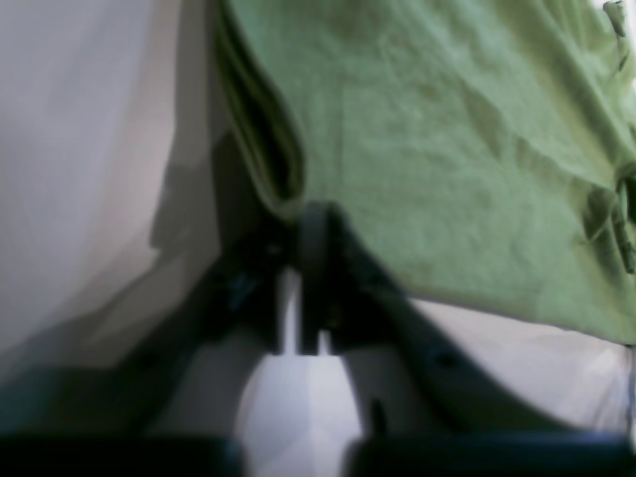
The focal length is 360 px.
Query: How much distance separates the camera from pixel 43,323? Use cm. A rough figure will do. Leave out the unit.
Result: 8
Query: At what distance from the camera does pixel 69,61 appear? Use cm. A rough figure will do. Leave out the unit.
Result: 8
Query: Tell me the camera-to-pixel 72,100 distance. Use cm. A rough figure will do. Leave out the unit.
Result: 8
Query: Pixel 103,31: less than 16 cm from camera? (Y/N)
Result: Y
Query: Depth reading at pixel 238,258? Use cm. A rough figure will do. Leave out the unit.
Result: 9
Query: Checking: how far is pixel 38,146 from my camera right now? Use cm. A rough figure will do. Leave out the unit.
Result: 8
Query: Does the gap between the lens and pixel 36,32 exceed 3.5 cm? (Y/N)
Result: Y
